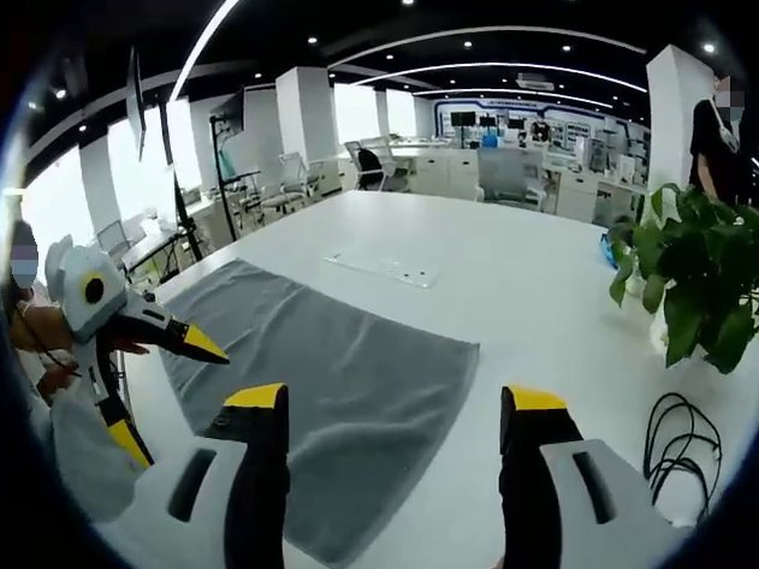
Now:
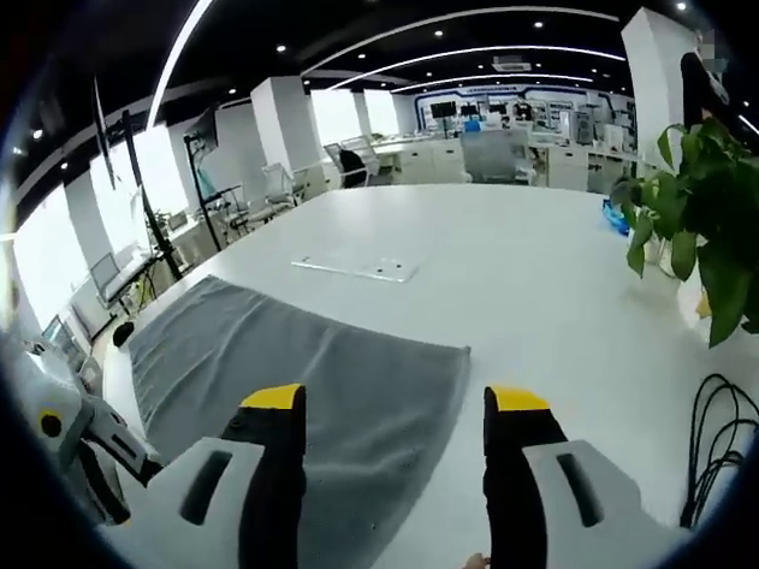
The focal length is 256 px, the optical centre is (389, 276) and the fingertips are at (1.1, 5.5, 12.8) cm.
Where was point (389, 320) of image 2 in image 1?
[416, 317]
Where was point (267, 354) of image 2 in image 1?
[310, 336]
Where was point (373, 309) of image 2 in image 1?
[402, 307]
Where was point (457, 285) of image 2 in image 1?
[471, 295]
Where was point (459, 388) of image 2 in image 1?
[470, 372]
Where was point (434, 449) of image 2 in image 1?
[451, 414]
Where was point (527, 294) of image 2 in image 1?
[526, 309]
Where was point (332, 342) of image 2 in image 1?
[369, 330]
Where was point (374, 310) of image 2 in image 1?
[403, 308]
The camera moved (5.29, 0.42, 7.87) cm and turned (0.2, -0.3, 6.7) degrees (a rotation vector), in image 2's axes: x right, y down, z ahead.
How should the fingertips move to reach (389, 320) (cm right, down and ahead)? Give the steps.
In image 1: (416, 317)
Lens distortion: small
Corrected for the turn = (416, 317) rotated by (-0.2, 0.3, -6.7) degrees = (422, 314)
Disparity in x = 422 − 389 = 33 px
Pixels from centre = 422 − 389 = 33 px
Depth = (focal length × move right − pixels from centre × move ahead) / disparity = (256 × 5.29 − 33 × 7.87) / 33 = (1354.24 − 259.71) / 33 = 1094.53 / 33 = 33.2 cm
Right of the camera = (x − centre x) × depth / focal length = (389 − 389) × 33.2 / 256 = 0.0 cm
Down from the camera = (y − centre y) × depth / focal length = (320 − 276) × 33.2 / 256 = 5.7 cm
Offset = (right, down, depth) − fingertips = (0.0, 5.7, 33.2) − (1.1, 5.5, 12.8) = (-1.1, 0.2, 20.4) cm
Is that point where the fingertips would close? no
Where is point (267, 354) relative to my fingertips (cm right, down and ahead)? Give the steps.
In image 1: (310, 336)
Lens distortion: too large to triangulate
Estimated depth ≈ 30.4 cm
Right of the camera ≈ -16.4 cm
Down from the camera ≈ 10.4 cm
Offset = (right, down, depth) − fingertips = (-16.4, 10.4, 30.4) − (1.1, 5.5, 12.8) = (-17.5, 4.9, 17.6) cm
Is that point where the fingertips would close? no
